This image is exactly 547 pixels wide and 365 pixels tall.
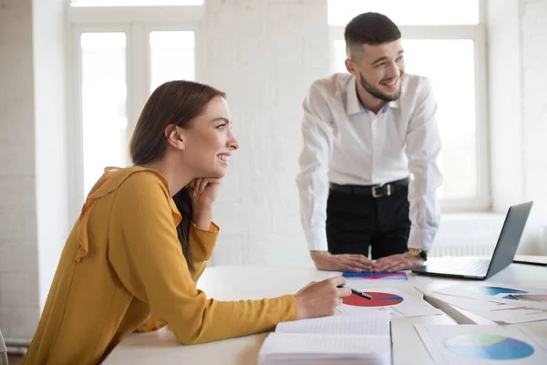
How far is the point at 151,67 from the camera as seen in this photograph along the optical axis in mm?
3434

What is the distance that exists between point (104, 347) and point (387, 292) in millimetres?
713

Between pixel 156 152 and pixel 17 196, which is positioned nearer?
pixel 156 152

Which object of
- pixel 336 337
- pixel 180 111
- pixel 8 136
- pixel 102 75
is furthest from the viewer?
pixel 102 75

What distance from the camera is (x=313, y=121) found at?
2090mm

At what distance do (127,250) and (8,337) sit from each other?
236 cm

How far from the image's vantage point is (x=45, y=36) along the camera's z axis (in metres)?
3.09

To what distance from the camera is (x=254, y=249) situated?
3.22 m

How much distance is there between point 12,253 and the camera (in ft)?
9.64

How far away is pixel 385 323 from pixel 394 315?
142mm

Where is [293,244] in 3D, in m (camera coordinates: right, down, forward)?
(0.12, 0.37, 3.22)

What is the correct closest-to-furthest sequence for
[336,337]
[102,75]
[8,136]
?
[336,337], [8,136], [102,75]

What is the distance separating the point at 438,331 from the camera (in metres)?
1.01

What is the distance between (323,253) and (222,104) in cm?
74

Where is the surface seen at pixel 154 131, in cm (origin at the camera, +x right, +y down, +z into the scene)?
(-28, -12, 126)

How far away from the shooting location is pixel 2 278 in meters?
2.94

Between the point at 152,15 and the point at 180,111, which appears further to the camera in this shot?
the point at 152,15

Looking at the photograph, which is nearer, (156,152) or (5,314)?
(156,152)

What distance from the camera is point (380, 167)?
7.00ft

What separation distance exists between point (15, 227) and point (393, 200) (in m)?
2.06

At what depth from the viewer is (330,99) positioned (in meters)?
2.11

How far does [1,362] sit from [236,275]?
743mm

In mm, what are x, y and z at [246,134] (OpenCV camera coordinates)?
(-161, -286, 3213)
